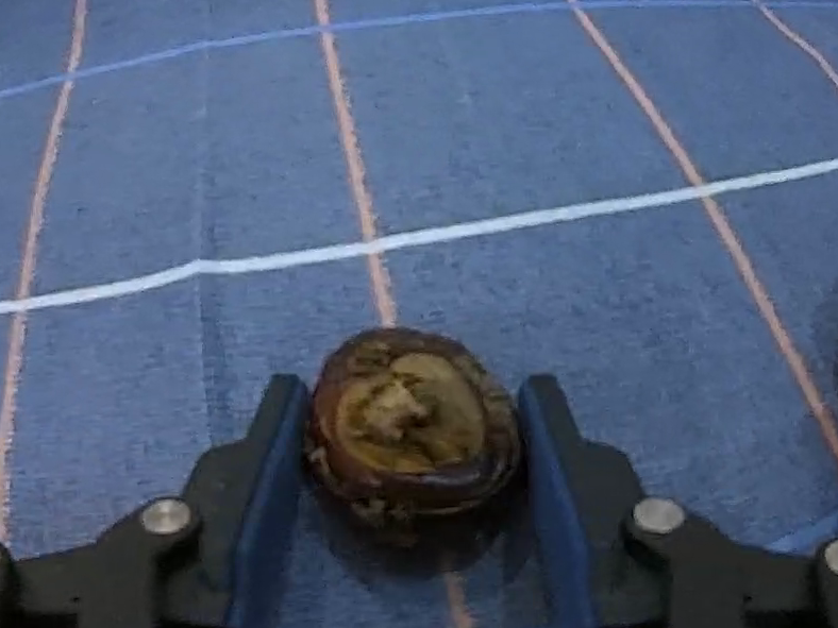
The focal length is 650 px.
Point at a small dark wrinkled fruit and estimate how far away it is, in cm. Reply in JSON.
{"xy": [409, 440], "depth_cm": 10.3}
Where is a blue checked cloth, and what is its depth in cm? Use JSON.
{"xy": [67, 142], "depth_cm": 17.4}
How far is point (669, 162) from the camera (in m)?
0.171
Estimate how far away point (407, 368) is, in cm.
11.2
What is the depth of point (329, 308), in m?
0.141
